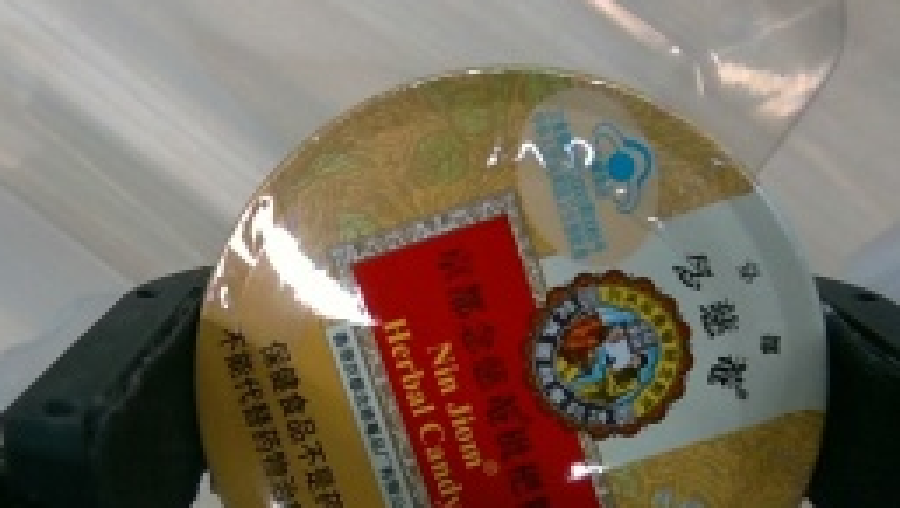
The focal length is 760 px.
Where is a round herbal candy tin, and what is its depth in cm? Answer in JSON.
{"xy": [516, 366], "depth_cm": 7.8}
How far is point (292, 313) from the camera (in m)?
0.08
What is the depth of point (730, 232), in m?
0.08
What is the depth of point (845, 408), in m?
0.08
